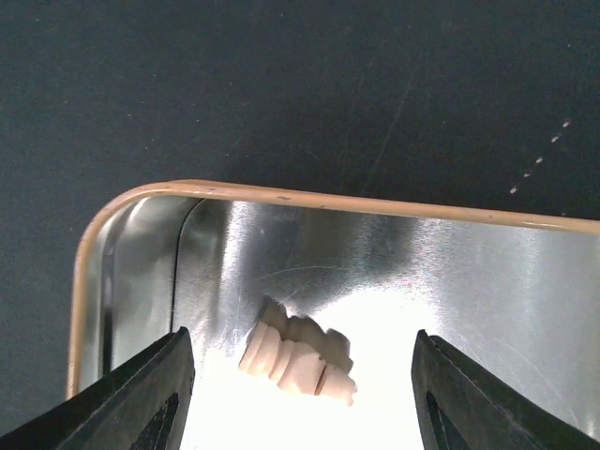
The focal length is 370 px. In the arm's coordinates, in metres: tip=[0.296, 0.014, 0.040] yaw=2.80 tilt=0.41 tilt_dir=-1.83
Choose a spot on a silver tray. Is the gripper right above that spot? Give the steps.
Silver tray: at (178, 253)
Going straight down, the gripper lands at: (307, 320)
Gap right in the picture ≈ -0.046 m
Gap up in the picture ≈ 0.023 m
Picture right, in the arm's axes = (cos(yaw), sin(yaw)) = (cos(2.80), sin(2.80)) = (-0.942, 0.335)
Picture up, in the arm's axes = (-sin(yaw), cos(yaw)) = (-0.335, -0.942)
Move = gap right × picture right + gap up × picture up = -0.046 × (-0.942, 0.335) + 0.023 × (-0.335, -0.942) = (0.036, -0.037) m
Target = tip + move = (0.296, 0.014) + (0.036, -0.037) = (0.332, -0.023) m
Distance to move = √(0.036² + (-0.037)²) = 0.052 m
Lined up (within 0.02 m)? 0.052 ≥ 0.02, so no
